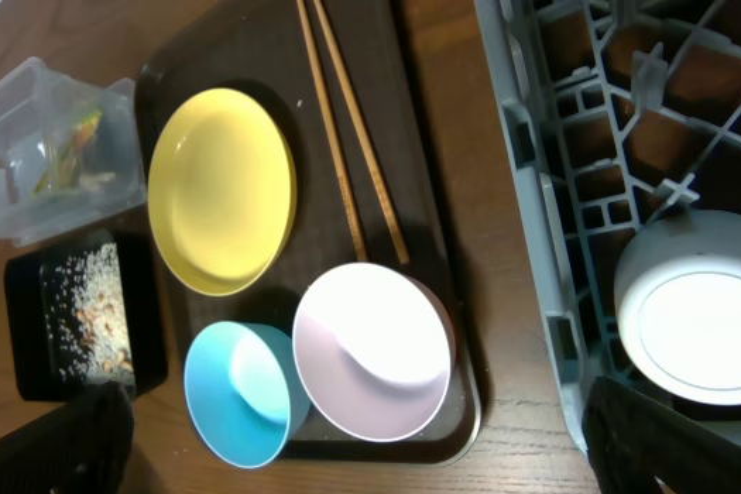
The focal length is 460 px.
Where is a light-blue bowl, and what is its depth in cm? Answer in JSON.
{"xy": [247, 400], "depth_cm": 42.4}
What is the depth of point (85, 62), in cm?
55.2
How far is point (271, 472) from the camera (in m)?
0.418
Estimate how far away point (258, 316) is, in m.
0.415
